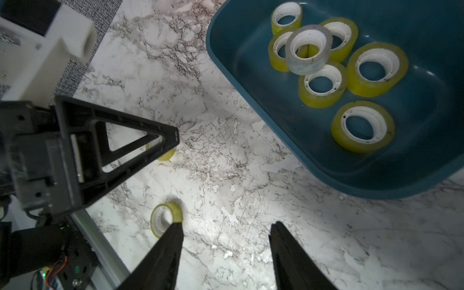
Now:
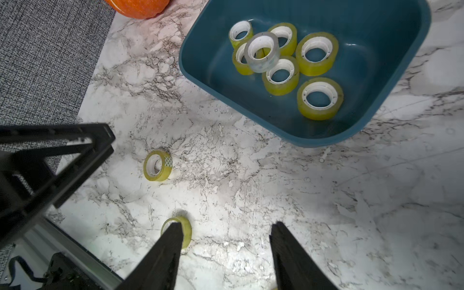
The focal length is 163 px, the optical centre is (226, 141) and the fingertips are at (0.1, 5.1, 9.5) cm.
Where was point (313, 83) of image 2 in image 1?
[359, 107]
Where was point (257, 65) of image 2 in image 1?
[298, 65]
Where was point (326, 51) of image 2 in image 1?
[387, 70]
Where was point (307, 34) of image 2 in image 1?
[370, 42]
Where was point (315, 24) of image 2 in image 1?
[385, 32]
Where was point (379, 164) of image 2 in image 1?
[409, 224]
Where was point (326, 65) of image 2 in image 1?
[382, 87]
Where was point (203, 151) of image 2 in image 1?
[211, 143]
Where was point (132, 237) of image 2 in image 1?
[123, 206]
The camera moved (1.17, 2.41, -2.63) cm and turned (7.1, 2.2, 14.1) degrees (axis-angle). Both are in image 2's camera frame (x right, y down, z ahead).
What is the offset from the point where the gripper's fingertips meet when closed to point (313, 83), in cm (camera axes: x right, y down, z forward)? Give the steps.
Same point in image 1: (359, 107)
Lens distortion: small, but non-square pixels can throw off triangulation
Depth ≈ 20.0 cm
Right of the camera ≈ 10.6 cm
Down from the camera ≈ -6.6 cm
From the fingertips = (right, down, depth) - fingertips = (10.6, -6.6, 20.0) - (0.1, 5.1, 9.5) = (10.5, -11.7, 10.5) cm
Between the fingers? no
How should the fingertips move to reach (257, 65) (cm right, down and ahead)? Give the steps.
Same point in image 1: (298, 65)
Lens distortion: small, but non-square pixels can throw off triangulation
Depth ≈ 21.8 cm
Right of the camera ≈ 4.2 cm
Down from the camera ≈ -9.6 cm
From the fingertips = (right, down, depth) - fingertips = (4.2, -9.6, 21.8) - (0.1, 5.1, 9.5) = (4.1, -14.7, 12.3) cm
Between the fingers? no
